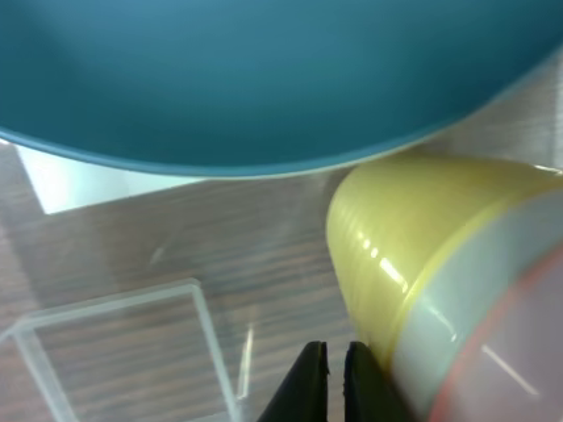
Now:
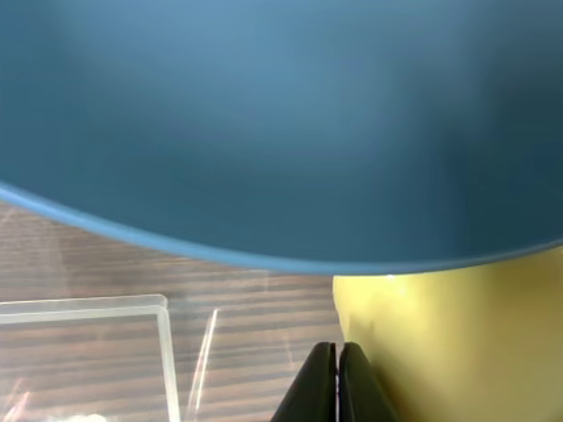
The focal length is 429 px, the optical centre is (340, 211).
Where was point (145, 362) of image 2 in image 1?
[193, 342]
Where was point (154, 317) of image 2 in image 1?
[190, 296]
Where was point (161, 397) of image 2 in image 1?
[212, 373]
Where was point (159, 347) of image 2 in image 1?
[201, 324]
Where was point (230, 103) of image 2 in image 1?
[192, 84]
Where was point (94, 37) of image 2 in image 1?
[86, 57]
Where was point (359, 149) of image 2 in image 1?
[293, 95]
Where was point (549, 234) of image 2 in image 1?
[437, 117]
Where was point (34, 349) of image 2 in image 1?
[102, 342]
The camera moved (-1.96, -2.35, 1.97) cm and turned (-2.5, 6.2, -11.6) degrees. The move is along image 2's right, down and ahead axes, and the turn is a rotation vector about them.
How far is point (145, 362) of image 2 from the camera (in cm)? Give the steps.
Match in image 1: (193, 342)
Lens distortion: small
Corrected for the turn = (193, 342) rotated by (2.5, -6.2, 11.6) degrees = (118, 290)
Disparity in y = 290 − 362 = -72 px
Pixels from centre = 290 − 211 = 79 px
Depth = (focal length × move down − pixels from centre × move ahead) / disparity = (429 × (-2.35) − 79 × 1.97) / (-72) = (-1008.15 − 155.63) / (-72) = -1163.78 / (-72) = 16.2 cm
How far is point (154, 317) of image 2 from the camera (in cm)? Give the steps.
Match in image 1: (190, 296)
Lens distortion: small
Corrected for the turn = (190, 296) rotated by (2.5, -6.2, 11.6) degrees = (124, 242)
Disparity in y = 242 − 317 = -75 px
Pixels from centre = 242 − 211 = 31 px
Depth = (focal length × move down − pixels from centre × move ahead) / disparity = (429 × (-2.35) − 31 × 1.97) / (-75) = (-1008.15 − 61.07) / (-75) = -1069.22 / (-75) = 14.3 cm
